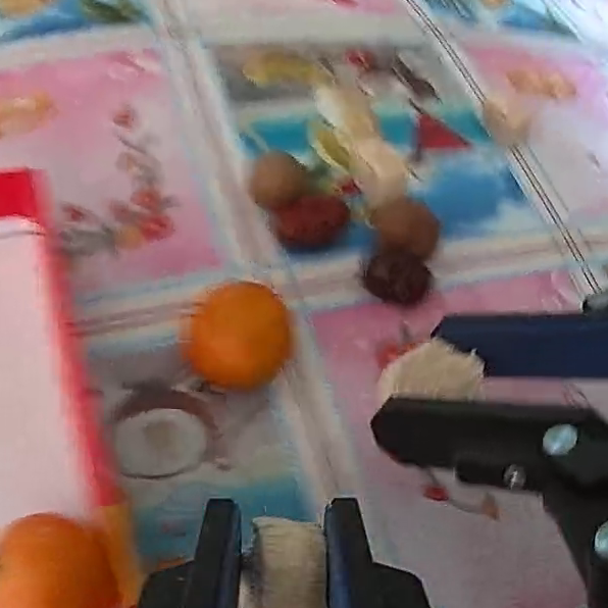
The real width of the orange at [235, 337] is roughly 3 centimetres.
